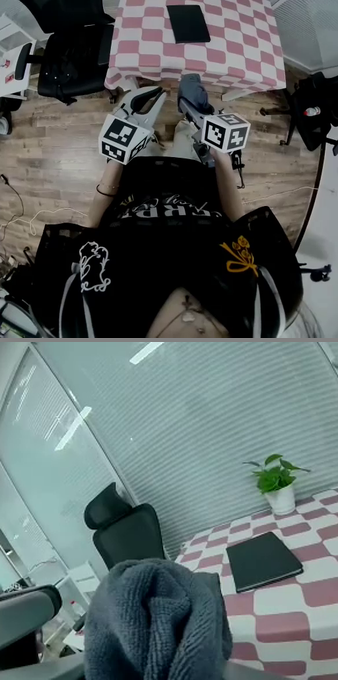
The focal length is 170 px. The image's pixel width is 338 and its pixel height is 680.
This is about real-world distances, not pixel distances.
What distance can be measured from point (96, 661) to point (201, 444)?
0.836 meters

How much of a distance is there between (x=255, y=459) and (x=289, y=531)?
1.161 feet

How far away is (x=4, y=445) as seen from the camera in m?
1.243

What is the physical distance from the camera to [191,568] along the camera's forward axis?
565 mm

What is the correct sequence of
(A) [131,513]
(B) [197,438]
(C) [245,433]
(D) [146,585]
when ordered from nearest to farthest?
(D) [146,585] → (C) [245,433] → (B) [197,438] → (A) [131,513]

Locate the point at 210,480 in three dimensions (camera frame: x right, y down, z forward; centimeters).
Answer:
(18.7, -14.2, 82.7)

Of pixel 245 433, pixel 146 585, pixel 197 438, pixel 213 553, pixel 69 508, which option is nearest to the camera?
pixel 146 585

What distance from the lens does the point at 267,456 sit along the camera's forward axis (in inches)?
27.78

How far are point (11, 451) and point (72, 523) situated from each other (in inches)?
36.43

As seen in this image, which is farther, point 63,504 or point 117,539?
point 63,504

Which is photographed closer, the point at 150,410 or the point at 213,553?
the point at 213,553

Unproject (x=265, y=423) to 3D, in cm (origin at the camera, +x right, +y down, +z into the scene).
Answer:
(38.0, -35.4, 66.7)

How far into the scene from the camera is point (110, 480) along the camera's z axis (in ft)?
3.253

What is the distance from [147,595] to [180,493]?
0.845 m

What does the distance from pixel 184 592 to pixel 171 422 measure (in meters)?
0.846

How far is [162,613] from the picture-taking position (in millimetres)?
60

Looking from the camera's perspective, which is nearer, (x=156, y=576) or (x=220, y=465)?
(x=156, y=576)

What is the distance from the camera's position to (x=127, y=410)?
2.768 ft

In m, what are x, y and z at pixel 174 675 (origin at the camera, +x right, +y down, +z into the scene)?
(0.005, 0.057, 0.045)

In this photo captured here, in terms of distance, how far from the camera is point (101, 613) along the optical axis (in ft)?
0.193

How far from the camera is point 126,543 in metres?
0.925

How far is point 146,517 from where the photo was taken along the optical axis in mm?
839

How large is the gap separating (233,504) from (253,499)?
0.292 feet
